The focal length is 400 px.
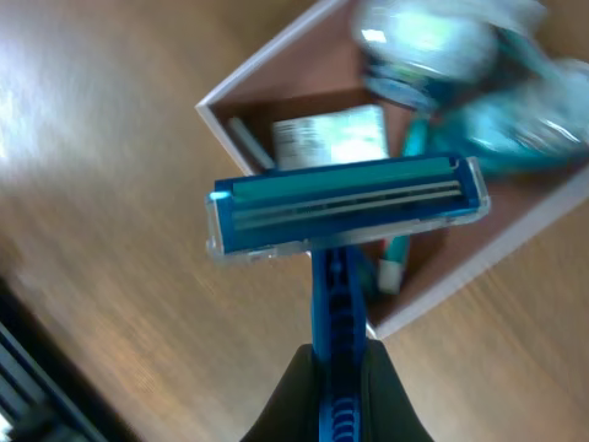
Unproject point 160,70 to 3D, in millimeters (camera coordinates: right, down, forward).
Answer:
(-119, -135, 367)

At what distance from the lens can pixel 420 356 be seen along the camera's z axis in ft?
1.12

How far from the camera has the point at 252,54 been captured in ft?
1.16

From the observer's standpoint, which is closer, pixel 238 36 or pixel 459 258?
pixel 459 258

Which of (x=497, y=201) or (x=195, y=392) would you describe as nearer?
(x=497, y=201)

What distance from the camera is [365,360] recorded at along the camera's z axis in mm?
80

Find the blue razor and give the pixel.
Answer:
(347,205)

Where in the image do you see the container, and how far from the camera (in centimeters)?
(503, 240), 24.7 centimeters

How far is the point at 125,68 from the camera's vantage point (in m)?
0.37

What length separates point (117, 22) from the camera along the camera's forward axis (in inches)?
14.60

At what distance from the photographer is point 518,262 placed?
32.6cm

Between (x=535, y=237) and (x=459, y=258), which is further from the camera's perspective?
(x=535, y=237)

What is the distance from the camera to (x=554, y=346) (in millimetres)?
324

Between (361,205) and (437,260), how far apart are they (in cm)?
26.7

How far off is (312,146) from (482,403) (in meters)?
0.27

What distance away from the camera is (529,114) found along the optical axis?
0.18 m

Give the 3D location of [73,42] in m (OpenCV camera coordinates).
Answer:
(-0.200, -0.163, 0.377)

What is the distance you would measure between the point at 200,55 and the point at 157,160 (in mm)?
101

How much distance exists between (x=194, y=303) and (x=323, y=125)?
7.69 inches
